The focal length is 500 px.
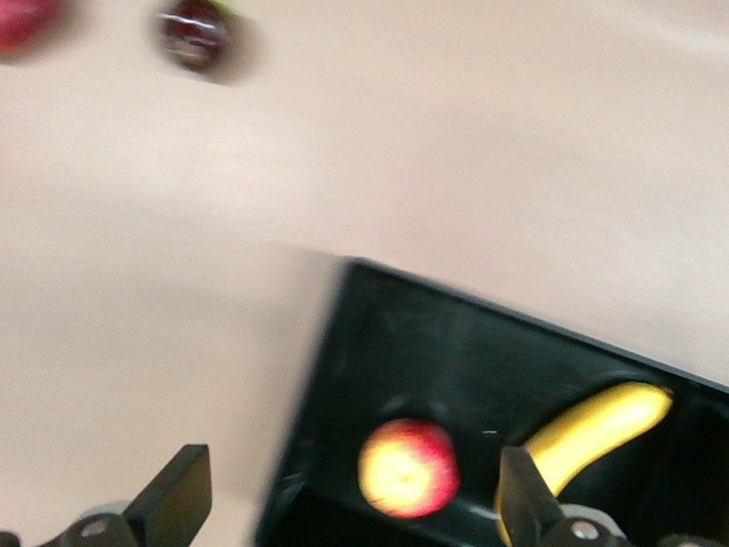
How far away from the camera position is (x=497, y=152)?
0.420 m

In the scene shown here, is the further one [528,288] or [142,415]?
[142,415]

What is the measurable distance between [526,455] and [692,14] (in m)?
0.425

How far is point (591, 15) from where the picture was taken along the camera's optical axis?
403 millimetres

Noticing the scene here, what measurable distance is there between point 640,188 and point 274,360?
355mm

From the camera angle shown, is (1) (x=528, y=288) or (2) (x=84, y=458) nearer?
(1) (x=528, y=288)

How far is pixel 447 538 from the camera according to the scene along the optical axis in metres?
0.448

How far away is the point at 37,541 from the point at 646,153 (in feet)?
2.265

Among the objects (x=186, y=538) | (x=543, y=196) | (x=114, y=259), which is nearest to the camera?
(x=186, y=538)

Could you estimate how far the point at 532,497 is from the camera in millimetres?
117

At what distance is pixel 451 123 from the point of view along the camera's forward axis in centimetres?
42.4

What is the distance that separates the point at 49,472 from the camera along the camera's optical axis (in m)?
0.504

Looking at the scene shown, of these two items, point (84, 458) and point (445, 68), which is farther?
point (84, 458)

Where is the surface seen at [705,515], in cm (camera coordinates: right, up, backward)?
(26.5, -18.9, -36.5)

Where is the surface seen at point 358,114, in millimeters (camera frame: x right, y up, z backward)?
(-5, 139, -436)

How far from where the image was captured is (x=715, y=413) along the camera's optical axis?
1.256ft

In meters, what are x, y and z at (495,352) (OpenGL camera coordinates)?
(0.116, -0.070, -0.430)

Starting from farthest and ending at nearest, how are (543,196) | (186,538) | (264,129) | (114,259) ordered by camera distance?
(114,259) > (264,129) > (543,196) > (186,538)

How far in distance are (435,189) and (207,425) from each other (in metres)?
0.309

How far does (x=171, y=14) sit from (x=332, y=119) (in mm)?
149

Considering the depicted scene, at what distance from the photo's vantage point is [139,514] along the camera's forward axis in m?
0.116

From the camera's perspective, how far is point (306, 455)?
1.492 ft

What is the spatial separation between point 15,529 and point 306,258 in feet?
1.366
